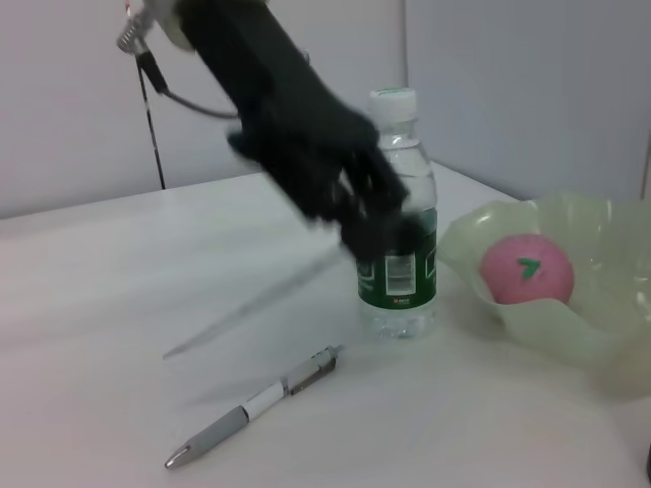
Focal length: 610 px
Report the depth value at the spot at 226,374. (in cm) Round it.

about 43 cm

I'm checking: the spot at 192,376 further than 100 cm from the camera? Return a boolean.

false

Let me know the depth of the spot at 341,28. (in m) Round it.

about 0.82 m

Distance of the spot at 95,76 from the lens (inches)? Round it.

about 29 in

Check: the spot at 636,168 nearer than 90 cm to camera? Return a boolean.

true

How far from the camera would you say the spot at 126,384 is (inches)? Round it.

about 17 in

